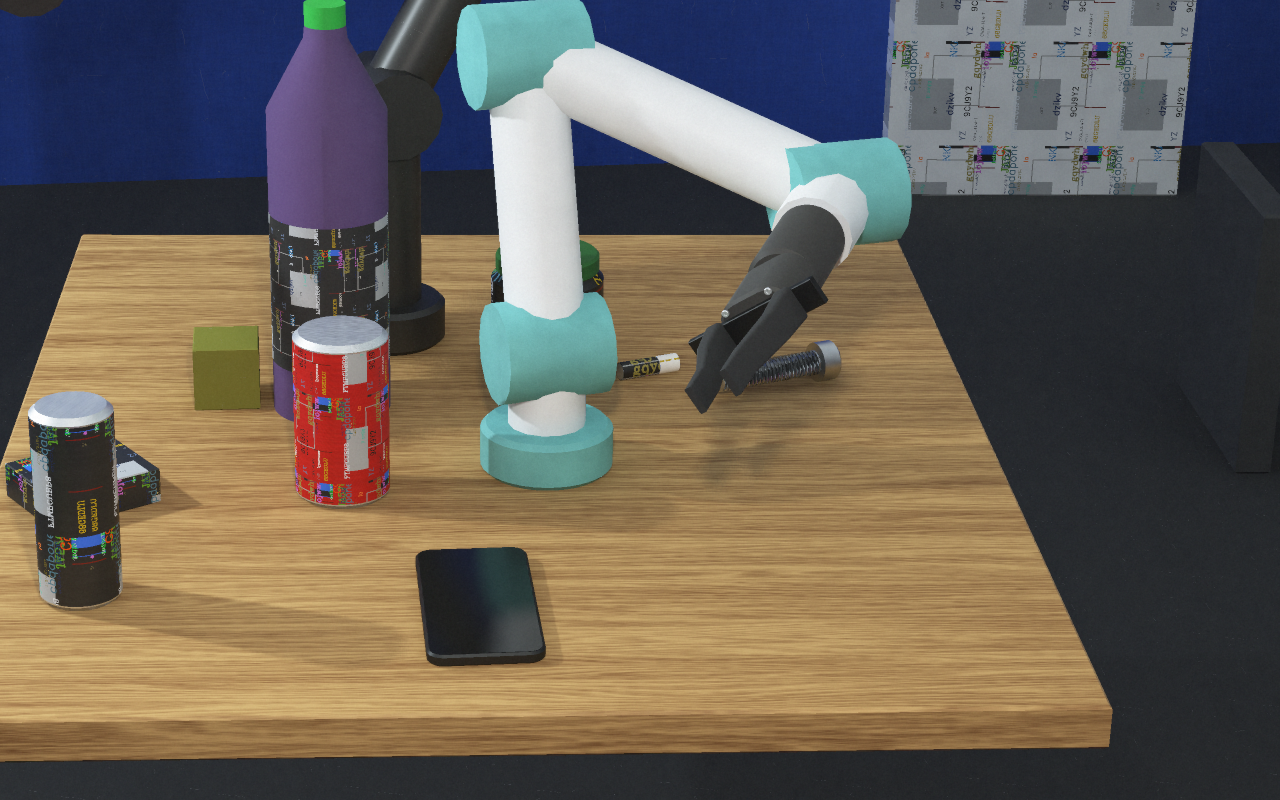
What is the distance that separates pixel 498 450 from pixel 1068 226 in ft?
8.890

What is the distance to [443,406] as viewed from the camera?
83.53 inches

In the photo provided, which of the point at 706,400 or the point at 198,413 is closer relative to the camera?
the point at 706,400

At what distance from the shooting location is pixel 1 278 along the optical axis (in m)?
4.210

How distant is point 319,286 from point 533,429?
0.196 meters

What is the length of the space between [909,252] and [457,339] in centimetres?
224.7

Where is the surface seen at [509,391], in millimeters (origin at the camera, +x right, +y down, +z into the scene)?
(-91, -6, 1953)

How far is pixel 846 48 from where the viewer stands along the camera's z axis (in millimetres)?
4793

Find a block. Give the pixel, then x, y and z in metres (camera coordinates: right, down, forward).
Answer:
[226, 368], at (-0.309, -0.024, 2.092)

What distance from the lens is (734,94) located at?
15.710 feet

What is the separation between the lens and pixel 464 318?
2295 millimetres

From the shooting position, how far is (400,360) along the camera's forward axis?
2206 millimetres

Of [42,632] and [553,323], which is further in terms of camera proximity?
[553,323]

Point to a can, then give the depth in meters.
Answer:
(341, 411), 1.914 meters

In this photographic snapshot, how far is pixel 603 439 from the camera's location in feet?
6.531

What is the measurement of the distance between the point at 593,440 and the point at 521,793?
95.0cm

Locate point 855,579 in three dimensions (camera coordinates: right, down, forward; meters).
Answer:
(0.144, 0.120, 1.863)

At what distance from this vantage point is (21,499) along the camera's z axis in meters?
1.934

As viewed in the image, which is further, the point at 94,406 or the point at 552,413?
the point at 552,413
